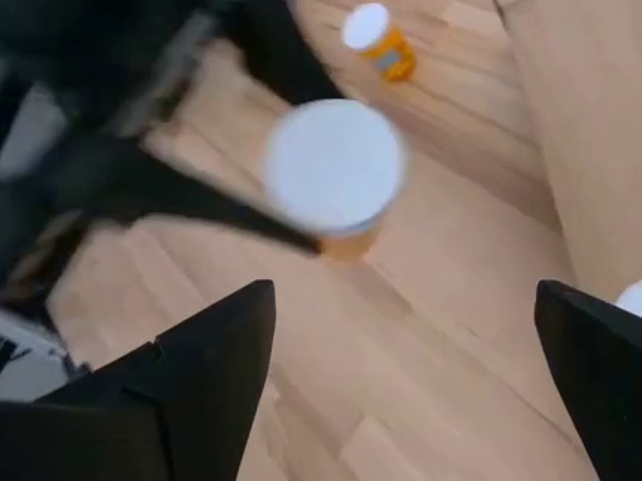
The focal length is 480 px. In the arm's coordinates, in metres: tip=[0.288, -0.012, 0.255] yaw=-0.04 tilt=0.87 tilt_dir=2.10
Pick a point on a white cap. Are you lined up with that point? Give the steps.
White cap: at (333, 175)
Spot straight below the gripper: (594, 357)
Offset right in the picture ≈ -0.039 m
Offset up in the picture ≈ 0.047 m
Picture right, in the arm's axes = (cos(yaw), sin(yaw)) = (cos(-0.04), sin(-0.04)) = (0.999, -0.040)
Picture up, in the arm's axes = (-sin(yaw), cos(yaw)) = (0.040, 0.999)
Move = offset right · picture right + offset up · picture up = -0.039 · (0.999, -0.040) + 0.047 · (0.040, 0.999) = (-0.037, 0.049) m
Target = tip + move = (0.288, -0.012) + (-0.037, 0.049) = (0.251, 0.037) m
Distance to move = √((-0.037)² + 0.049²) = 0.061 m
Lined up (within 0.02 m)? 0.061 ≥ 0.02, so no
